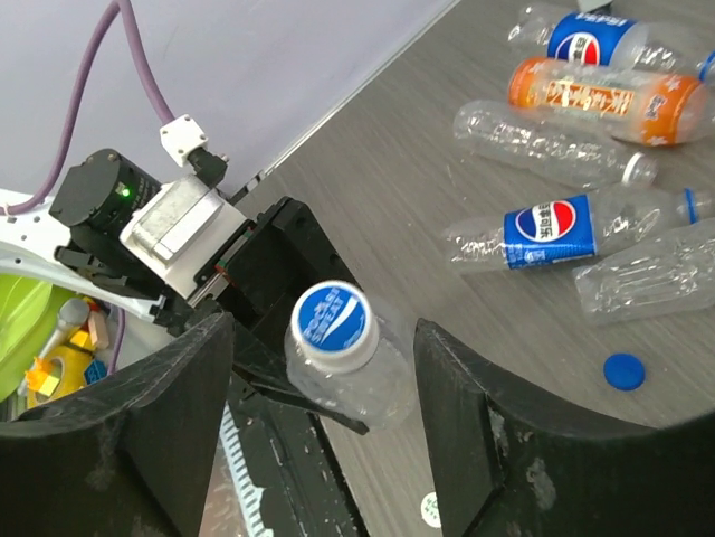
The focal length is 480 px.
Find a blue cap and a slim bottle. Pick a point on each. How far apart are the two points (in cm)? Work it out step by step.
Blue cap: pixel (622, 364), depth ≈ 40.6 cm
Slim bottle: pixel (652, 109), depth ≈ 43.1 cm
Offset across the image ≈ 22.9 cm
Depth offset = 43.1 − 40.6 = 2.5 cm
Straight-line distance = √(offset across the image² + depth offset²) = √(22.9² + 2.5²) = 23.0 cm
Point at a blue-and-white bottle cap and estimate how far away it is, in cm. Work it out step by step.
Pixel: (333, 324)
Opposite edges: (315, 285), (354, 369)
Span in pixels = √((354 − 315)² + (369 − 285)²) = 93 px
True span ≈ 3.4 cm
Depth = focal length × true span / span in pixels = 480 × 3.4 / 93 = 17.5 cm
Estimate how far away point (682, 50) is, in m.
0.450
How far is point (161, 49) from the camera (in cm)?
68.2
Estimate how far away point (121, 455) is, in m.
0.070
